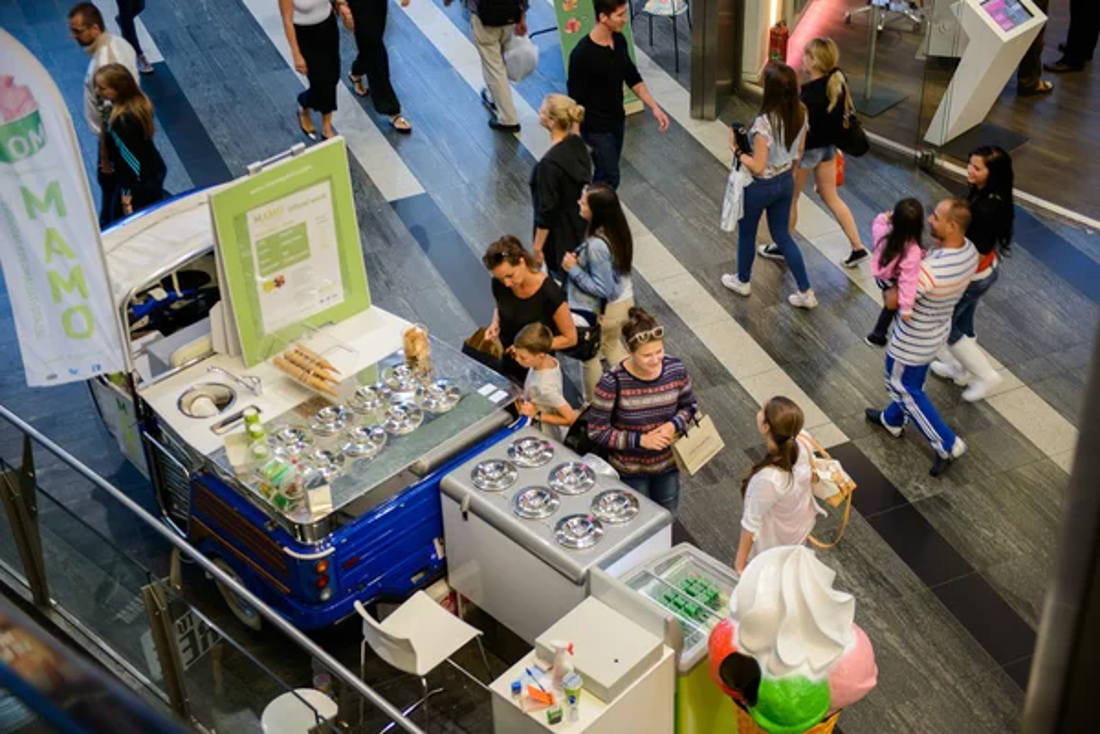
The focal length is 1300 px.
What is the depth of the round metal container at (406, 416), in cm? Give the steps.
Endpoints: (383, 419), (424, 419)
True size ≈ 17.9 cm
Size in the image = 424 − 383 = 41 px
Distance from the camera = focal length × true size ÷ size in the image = 1300 × 17.9 ÷ 41 = 567.6 cm
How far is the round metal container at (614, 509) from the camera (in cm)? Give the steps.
Endpoints: (590, 506), (639, 506)
True size ≈ 19.3 cm
Size in the image = 639 − 590 = 49 px
Distance from the camera = focal length × true size ÷ size in the image = 1300 × 19.3 ÷ 49 = 512.0 cm
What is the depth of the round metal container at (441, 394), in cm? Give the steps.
Endpoints: (417, 396), (461, 396)
True size ≈ 20.2 cm
Size in the image = 461 − 417 = 44 px
Distance from the camera = focal length × true size ÷ size in the image = 1300 × 20.2 ÷ 44 = 596.8 cm
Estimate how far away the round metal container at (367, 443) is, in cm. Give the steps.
Endpoints: (341, 441), (386, 441)
True size ≈ 19.3 cm
Size in the image = 386 − 341 = 45 px
Distance from the camera = focal length × true size ÷ size in the image = 1300 × 19.3 ÷ 45 = 557.6 cm
